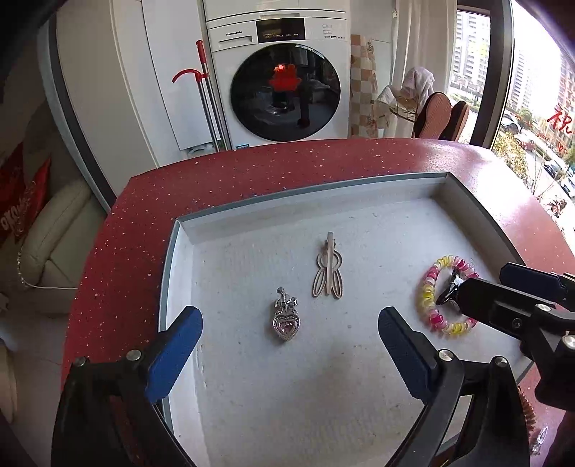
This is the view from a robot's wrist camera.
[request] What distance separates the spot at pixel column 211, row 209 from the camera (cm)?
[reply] 18.1 cm
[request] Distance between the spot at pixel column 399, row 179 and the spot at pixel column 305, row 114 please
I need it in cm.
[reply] 91.7 cm
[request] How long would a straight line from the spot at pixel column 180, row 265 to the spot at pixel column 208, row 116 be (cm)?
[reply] 74.8 cm
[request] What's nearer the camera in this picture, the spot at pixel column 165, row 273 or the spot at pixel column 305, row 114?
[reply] The spot at pixel column 165, row 273
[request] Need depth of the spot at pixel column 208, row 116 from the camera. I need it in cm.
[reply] 68.2 cm
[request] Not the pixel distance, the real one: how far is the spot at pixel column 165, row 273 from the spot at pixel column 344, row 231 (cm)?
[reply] 15.0 cm
